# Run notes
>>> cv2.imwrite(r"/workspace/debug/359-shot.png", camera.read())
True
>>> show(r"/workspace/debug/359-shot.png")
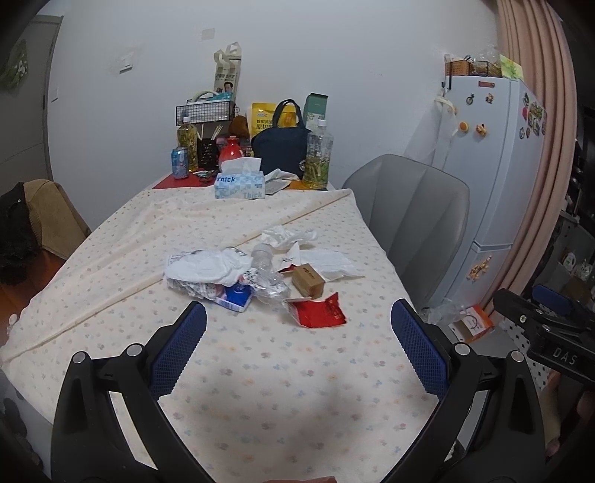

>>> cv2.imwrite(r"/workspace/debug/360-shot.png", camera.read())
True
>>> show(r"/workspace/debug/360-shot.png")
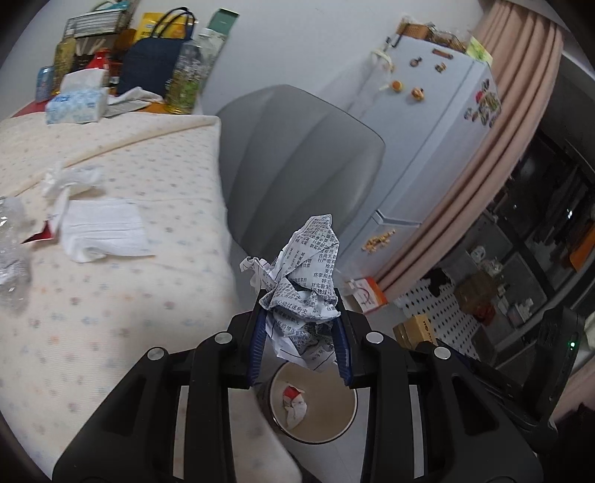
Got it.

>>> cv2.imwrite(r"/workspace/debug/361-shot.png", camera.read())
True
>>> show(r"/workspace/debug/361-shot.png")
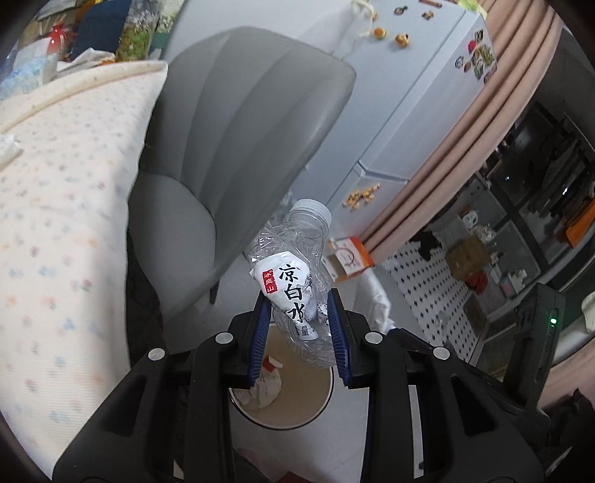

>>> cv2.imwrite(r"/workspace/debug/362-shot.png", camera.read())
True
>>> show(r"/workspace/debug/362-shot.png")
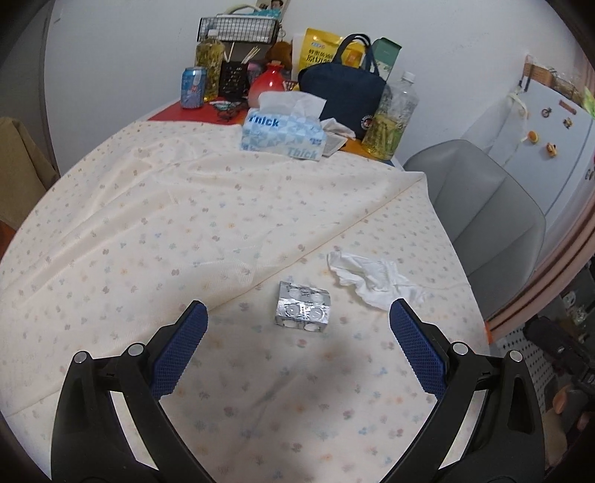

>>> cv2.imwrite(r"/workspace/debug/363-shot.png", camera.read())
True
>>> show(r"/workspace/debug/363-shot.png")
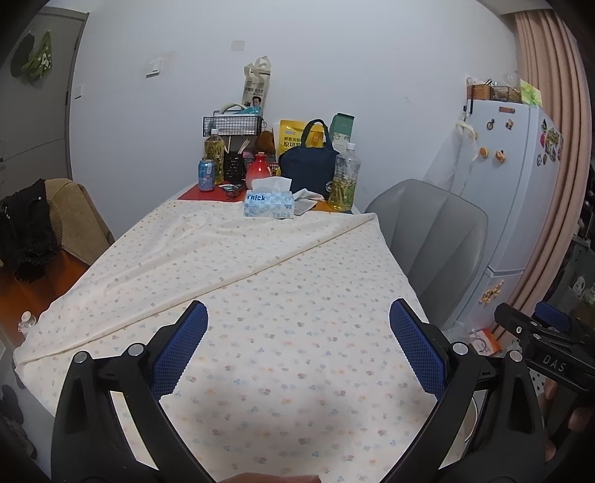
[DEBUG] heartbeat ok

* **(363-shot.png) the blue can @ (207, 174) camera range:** 76.8 centimetres
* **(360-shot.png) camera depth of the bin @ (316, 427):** 48.5 centimetres
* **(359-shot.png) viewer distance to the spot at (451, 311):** 92.7 centimetres
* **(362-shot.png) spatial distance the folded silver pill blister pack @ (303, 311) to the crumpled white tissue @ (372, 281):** 7.5 centimetres
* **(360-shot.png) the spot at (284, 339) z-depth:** 10.4 centimetres
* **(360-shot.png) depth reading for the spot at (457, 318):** 177.9 centimetres
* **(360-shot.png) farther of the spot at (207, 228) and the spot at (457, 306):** The spot at (457, 306)
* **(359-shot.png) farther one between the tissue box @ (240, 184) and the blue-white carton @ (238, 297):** The tissue box
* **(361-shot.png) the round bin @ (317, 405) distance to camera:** 40.6 centimetres
